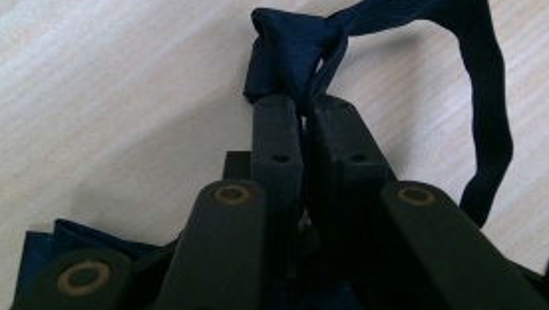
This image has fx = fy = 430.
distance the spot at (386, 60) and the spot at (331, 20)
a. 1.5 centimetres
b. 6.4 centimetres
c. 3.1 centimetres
c
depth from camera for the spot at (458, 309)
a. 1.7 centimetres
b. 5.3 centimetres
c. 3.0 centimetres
b
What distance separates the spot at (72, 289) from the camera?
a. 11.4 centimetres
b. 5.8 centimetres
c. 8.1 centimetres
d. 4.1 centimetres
b
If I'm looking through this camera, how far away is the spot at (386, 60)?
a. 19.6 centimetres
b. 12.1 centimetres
b
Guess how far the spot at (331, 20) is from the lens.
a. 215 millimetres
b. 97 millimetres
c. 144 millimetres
b
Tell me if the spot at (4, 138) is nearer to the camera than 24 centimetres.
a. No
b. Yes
b
